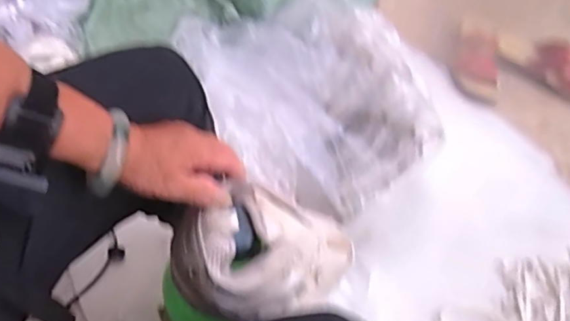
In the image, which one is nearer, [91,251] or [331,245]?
[331,245]

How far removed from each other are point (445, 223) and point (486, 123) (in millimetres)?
234

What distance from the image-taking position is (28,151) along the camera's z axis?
14.36 inches

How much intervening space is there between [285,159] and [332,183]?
3.20 inches

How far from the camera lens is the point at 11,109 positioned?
0.335 meters

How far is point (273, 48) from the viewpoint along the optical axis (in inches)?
35.76

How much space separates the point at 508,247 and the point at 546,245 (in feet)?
0.218

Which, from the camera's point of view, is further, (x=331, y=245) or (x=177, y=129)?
(x=331, y=245)

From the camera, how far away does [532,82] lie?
1.094 meters

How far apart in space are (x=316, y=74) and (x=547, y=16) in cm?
73.7

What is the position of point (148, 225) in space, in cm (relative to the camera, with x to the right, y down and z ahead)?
(-21.8, 10.4, 82.2)

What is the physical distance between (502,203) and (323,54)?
398 mm

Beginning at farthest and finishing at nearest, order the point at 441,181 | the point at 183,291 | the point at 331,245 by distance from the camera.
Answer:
the point at 441,181 → the point at 331,245 → the point at 183,291

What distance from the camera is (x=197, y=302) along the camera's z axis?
0.468 m

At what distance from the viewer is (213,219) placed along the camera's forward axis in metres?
0.438

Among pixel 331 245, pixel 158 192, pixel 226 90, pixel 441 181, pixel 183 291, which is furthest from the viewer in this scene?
pixel 441 181

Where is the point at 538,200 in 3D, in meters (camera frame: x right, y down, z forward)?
(0.439, 0.070, 0.929)

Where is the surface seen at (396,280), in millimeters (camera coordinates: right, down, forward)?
(171, 185, 811)

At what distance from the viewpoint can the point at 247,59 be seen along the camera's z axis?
0.870 meters

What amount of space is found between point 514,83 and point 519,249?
1.213 feet

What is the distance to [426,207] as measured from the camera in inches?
35.09

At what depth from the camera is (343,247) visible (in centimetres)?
56.0

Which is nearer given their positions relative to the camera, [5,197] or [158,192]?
[5,197]
